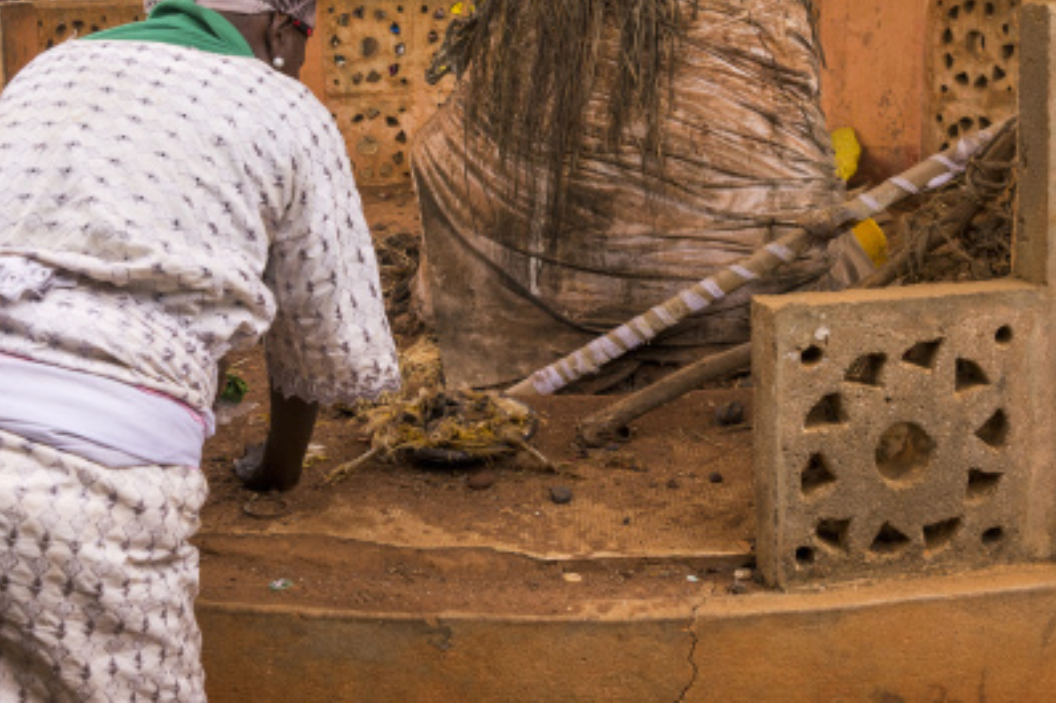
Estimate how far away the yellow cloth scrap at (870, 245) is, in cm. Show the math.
Endpoints: (858, 222), (885, 262)
True size ~ 21.6 cm
Size in pixels = sqrt((885 - 858)**2 + (262 - 222)**2) = 48 px
Focal length ~ 1250 px
Distance = focal length * true size / size in pixels = 1250 * 21.6 / 48 = 562.5 cm
